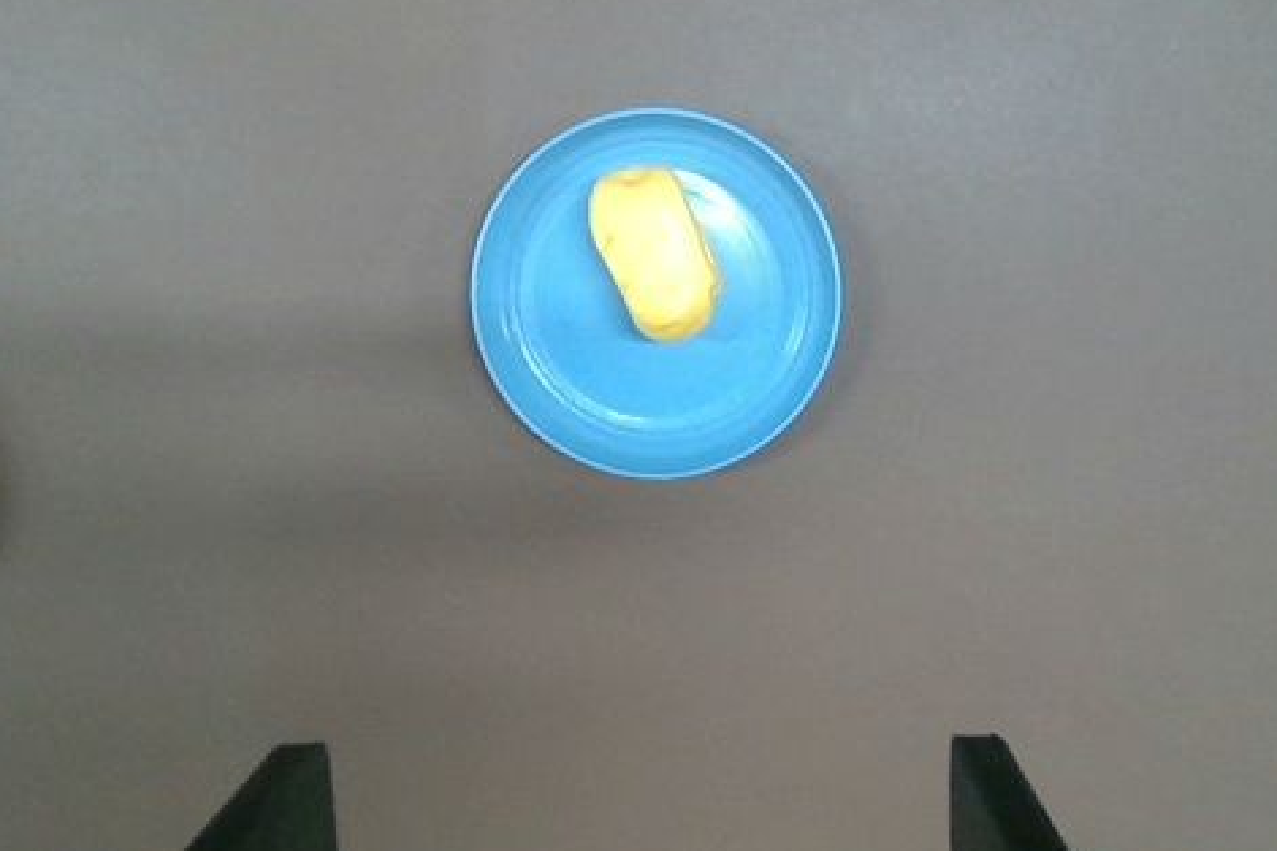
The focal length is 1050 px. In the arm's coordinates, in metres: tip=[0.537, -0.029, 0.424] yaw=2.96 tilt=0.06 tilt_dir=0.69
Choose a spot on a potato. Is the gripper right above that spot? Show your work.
Potato: at (652, 250)
Going straight down, the gripper lands at: (712, 361)
Error right in the image ~ -0.028 m
Error up in the image ~ 0.063 m
Image right, in the arm's axes = (cos(yaw), sin(yaw)) = (cos(2.96), sin(2.96)) = (-0.984, 0.181)
Image up, in the arm's axes = (-sin(yaw), cos(yaw)) = (-0.181, -0.984)
Move = error right * image right + error up * image up = -0.028 * (-0.984, 0.181) + 0.063 * (-0.181, -0.984) = (0.016, -0.067) m
New position = tip + move = (0.537, -0.029) + (0.016, -0.067) = (0.553, -0.096) m
Length of the move = sqrt(0.016**2 + (-0.067)**2) = 0.069 m
Lined up (within 0.02 m)? 0.069 >= 0.02, so no
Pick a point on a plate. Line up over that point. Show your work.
Plate: at (760, 372)
Going straight down, the gripper lands at: (712, 361)
Error right in the image ~ 0.027 m
Error up in the image ~ -0.006 m
Image right, in the arm's axes = (cos(yaw), sin(yaw)) = (cos(2.96), sin(2.96)) = (-0.984, 0.181)
Image up, in the arm's axes = (-sin(yaw), cos(yaw)) = (-0.181, -0.984)
Move = error right * image right + error up * image up = 0.027 * (-0.984, 0.181) + (-0.006) * (-0.181, -0.984) = (-0.025, 0.011) m
New position = tip + move = (0.537, -0.029) + (-0.025, 0.011) = (0.512, -0.018) m
Length of the move = sqrt((-0.025)**2 + 0.011**2) = 0.027 m
Lined up to begin with (within 0.02 m)? 0.027 >= 0.02, so no
